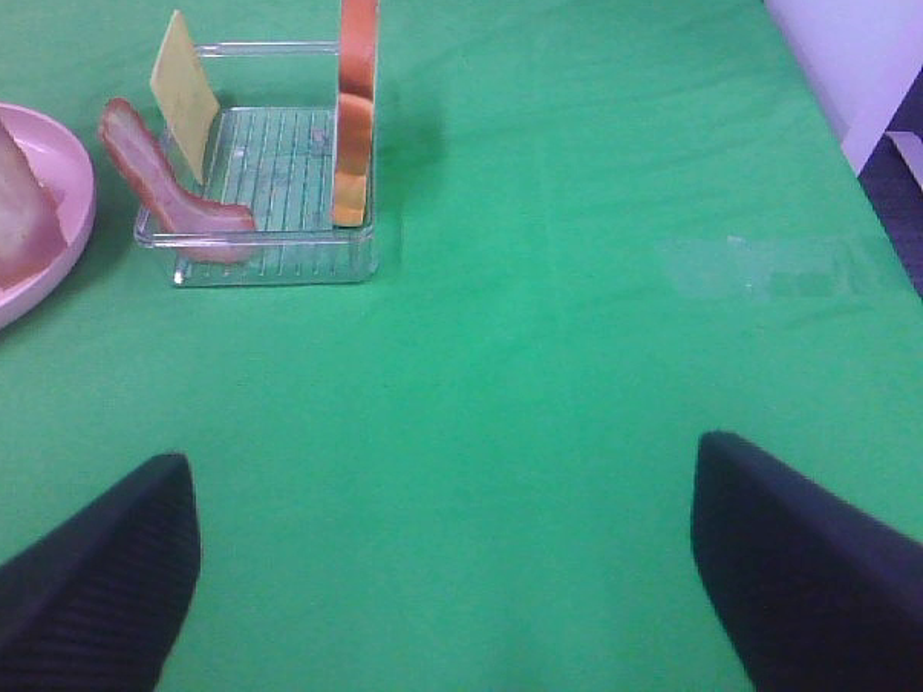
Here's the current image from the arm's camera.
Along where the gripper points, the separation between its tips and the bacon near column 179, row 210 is 0.34 meters.
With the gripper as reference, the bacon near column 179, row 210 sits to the left.
